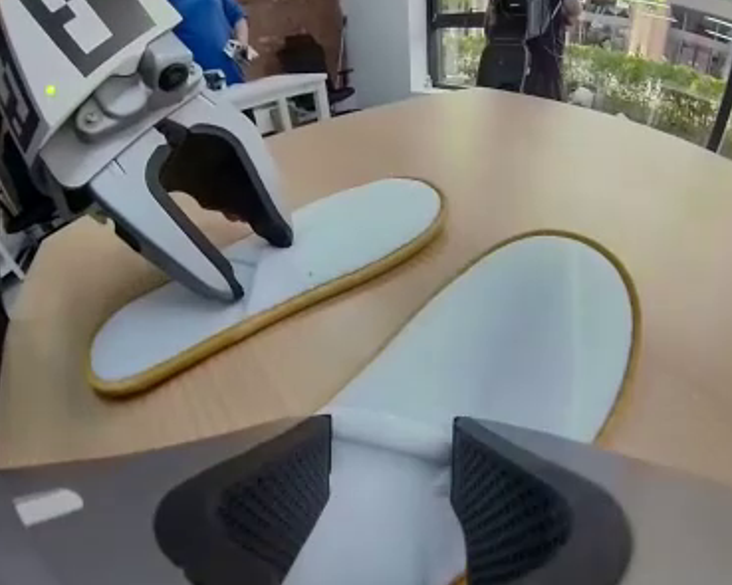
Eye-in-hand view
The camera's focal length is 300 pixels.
Which is more close to camera, the surface at (429,441) or the surface at (655,106)? Reply in plain English.
Closer: the surface at (429,441)
how far is the surface at (578,145) from the surface at (429,441) in real life
Reply in plain English.
About 44.0 centimeters, straight-line.
Which of the surface at (578,145) and the surface at (574,231) is at the greater distance from the camera? Reply in plain English.
The surface at (578,145) is the farther one.
How far from the camera would you say the surface at (457,350) is? Reply in plain English.
About 13.0 centimeters.
Is the camera more than 20 centimeters away from the surface at (417,439)?
no
Any idea how far the surface at (308,231) is from the surface at (417,439)? Reply in plain English.
17.0 centimeters
